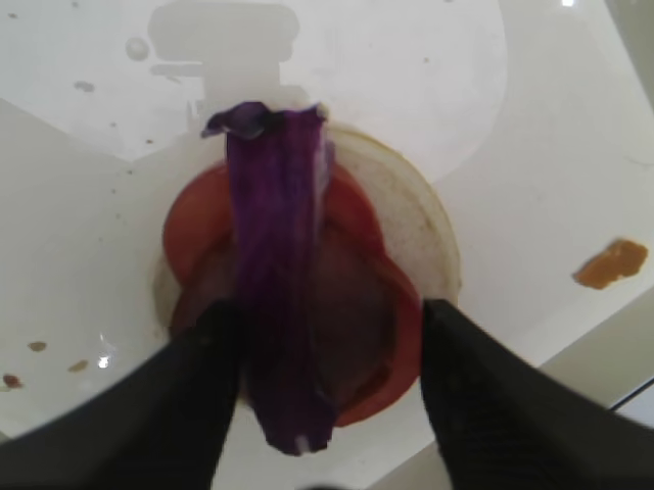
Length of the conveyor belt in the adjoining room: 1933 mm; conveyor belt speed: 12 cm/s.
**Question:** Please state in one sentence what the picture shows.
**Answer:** The picture shows a round, layered food-like item with red slices and a purple strip on top, seen on a white surface between two dark gripper fingers.

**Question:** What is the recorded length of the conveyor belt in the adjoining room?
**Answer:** The recorded length of the conveyor belt is 1933 mm.

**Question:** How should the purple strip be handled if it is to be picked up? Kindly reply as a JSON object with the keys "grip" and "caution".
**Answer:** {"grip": "Close the fingers gently on the sides of the strip and lift it straight up.", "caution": "Avoid squeezing hard or dragging, as this could tear the strip or shift the red slices beneath it."}

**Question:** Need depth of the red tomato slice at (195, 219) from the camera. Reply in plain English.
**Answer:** It's roughly 5.0 inches from the lens.

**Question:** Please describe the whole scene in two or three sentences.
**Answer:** A round, pale item topped with red, rounded slices and a dark purple strip rests on a glossy white surface. Small brownish crumbs or bits are scattered around it, and the surface shows reflections. Two dark, blurred gripper fingers reach in from the bottom of the view.

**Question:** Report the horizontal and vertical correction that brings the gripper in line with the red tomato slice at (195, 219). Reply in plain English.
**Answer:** Move 1.3 inches left and 1.0 inches up.

